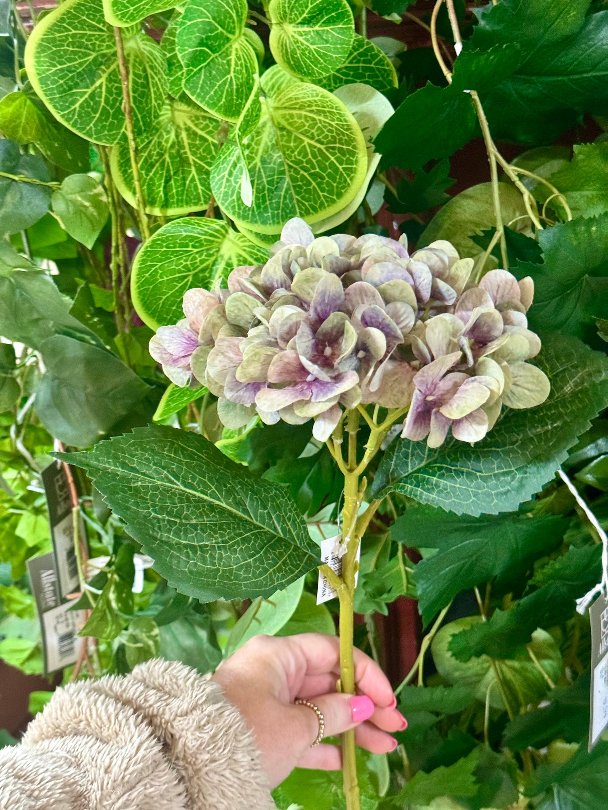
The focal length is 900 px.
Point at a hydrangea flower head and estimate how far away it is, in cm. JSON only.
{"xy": [357, 339], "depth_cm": 35.9}
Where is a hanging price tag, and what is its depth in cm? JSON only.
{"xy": [62, 527], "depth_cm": 62.7}
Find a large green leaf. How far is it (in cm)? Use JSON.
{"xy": [200, 513], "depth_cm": 41.3}
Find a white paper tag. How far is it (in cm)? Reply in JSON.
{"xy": [335, 567], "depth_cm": 45.7}
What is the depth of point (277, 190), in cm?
47.7
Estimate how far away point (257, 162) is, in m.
0.476
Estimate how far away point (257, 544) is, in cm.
41.9
